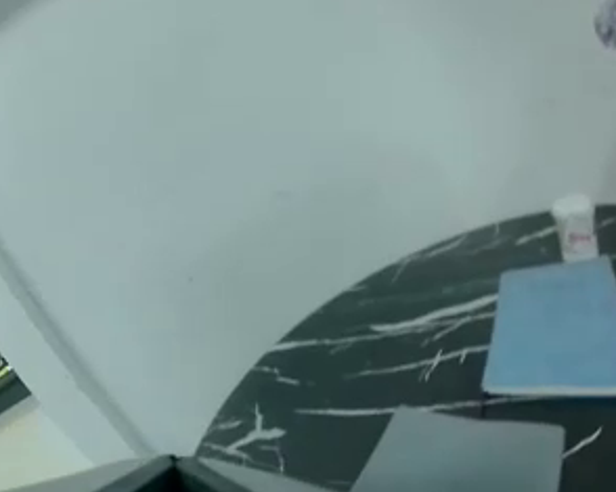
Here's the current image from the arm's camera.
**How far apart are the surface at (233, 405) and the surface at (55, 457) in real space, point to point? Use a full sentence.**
Between the surface at (233, 405) and the surface at (55, 457), the distance is 895 mm.

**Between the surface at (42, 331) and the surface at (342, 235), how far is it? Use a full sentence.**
Going straight from the surface at (342, 235) to the surface at (42, 331) covers 646 mm.

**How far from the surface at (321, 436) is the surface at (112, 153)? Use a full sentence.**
The surface at (321, 436) lies at a distance from the surface at (112, 153) of about 585 mm.

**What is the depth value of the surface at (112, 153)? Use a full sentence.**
The distance from the camera to the surface at (112, 153) is 514 mm.

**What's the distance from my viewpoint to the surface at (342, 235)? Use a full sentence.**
The surface at (342, 235) is at a depth of 702 mm.

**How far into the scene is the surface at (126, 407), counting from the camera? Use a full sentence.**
The surface at (126, 407) is at a depth of 536 mm.

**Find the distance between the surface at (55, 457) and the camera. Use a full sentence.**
The surface at (55, 457) sits 699 mm from the camera.

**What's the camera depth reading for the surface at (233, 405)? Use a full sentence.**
The scene depth at the surface at (233, 405) is 476 mm.

